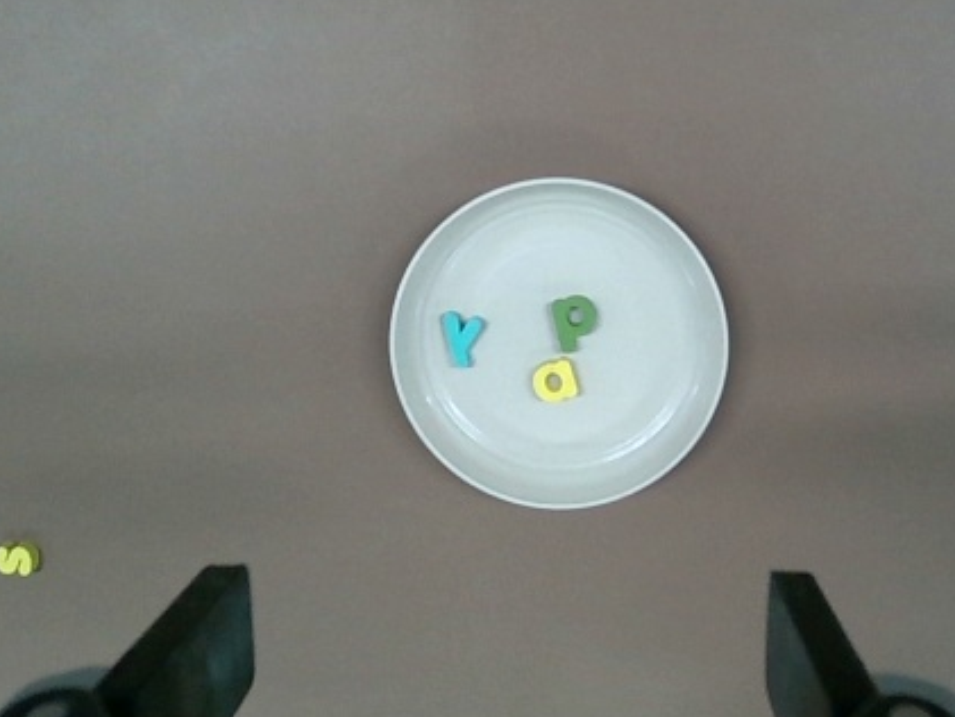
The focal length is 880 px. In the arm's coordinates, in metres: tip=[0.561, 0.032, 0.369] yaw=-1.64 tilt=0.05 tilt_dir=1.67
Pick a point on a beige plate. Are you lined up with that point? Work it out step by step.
Beige plate: at (624, 452)
Spot straight below the gripper: (581, 294)
Offset right in the picture ≈ 0.025 m
Offset up in the picture ≈ -0.097 m
Picture right, in the arm's axes = (cos(yaw), sin(yaw)) = (cos(-1.64), sin(-1.64)) = (-0.069, -0.998)
Picture up, in the arm's axes = (-sin(yaw), cos(yaw)) = (0.998, -0.069)
Move = offset right × picture right + offset up × picture up = 0.025 × (-0.069, -0.998) + (-0.097) × (0.998, -0.069) = (-0.099, -0.018) m
New position = tip + move = (0.561, 0.032) + (-0.099, -0.018) = (0.462, 0.014) m
Length of the move = √((-0.099)² + (-0.018)²) = 0.101 m
Lined up (within 0.02 m)? 0.101 ≥ 0.02, so no
